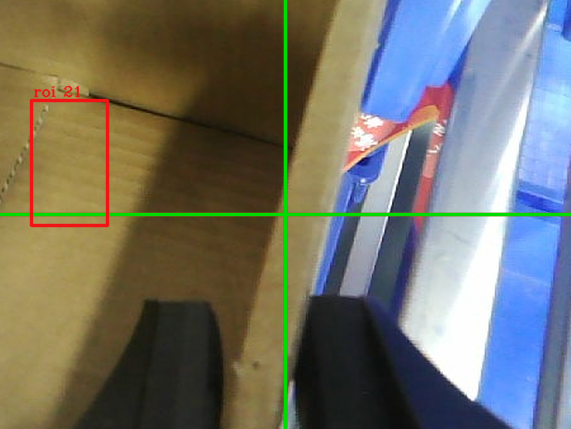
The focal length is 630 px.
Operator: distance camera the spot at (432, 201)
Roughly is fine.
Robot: 311 mm
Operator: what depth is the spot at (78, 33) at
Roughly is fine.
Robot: 257 mm
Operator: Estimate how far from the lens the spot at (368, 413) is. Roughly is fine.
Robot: 86 mm
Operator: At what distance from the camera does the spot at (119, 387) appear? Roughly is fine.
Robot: 86 mm
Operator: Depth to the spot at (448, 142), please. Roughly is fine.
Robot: 327 mm
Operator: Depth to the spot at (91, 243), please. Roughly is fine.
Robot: 275 mm
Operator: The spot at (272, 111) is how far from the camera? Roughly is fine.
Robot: 282 mm
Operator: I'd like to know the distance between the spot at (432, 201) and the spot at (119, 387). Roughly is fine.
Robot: 246 mm
